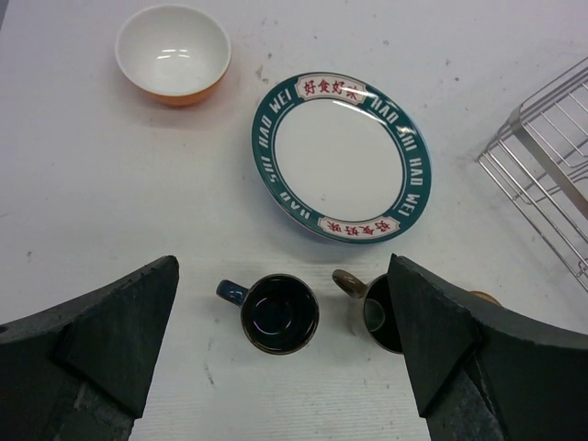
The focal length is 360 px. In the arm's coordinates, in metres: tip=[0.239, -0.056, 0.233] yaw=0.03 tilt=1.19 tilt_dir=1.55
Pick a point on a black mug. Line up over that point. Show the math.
Black mug: at (278, 307)
Spot straight below the gripper: (258, 321)
Offset right in the image ≈ 0.018 m
Offset up in the image ≈ 0.013 m
Image right, in the arm's axes = (cos(yaw), sin(yaw)) = (cos(0.03), sin(0.03)) = (1.000, 0.030)
Image up, in the arm's axes = (-sin(yaw), cos(yaw)) = (-0.030, 1.000)
Move = offset right × image right + offset up × image up = 0.018 × (1.000, 0.030) + 0.013 × (-0.030, 1.000) = (0.018, 0.014) m
Goal = tip + move = (0.239, -0.056) + (0.018, 0.014) = (0.257, -0.042) m
Distance to move = √(0.018² + 0.014²) = 0.023 m
Lined up to begin with (within 0.02 m)? 0.023 ≥ 0.02, so no
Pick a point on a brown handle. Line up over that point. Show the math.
Brown handle: at (345, 280)
Spot straight below the gripper: (258, 321)
Offset right in the image ≈ 0.070 m
Offset up in the image ≈ 0.030 m
Image right, in the arm's axes = (cos(yaw), sin(yaw)) = (cos(0.03), sin(0.03)) = (1.000, 0.030)
Image up, in the arm's axes = (-sin(yaw), cos(yaw)) = (-0.030, 1.000)
Move = offset right × image right + offset up × image up = 0.070 × (1.000, 0.030) + 0.030 × (-0.030, 1.000) = (0.069, 0.032) m
Goal = tip + move = (0.239, -0.056) + (0.069, 0.032) = (0.308, -0.024) m
Distance to move = √(0.069² + 0.032²) = 0.076 m
Lined up to begin with (within 0.02 m)? 0.076 ≥ 0.02, so no
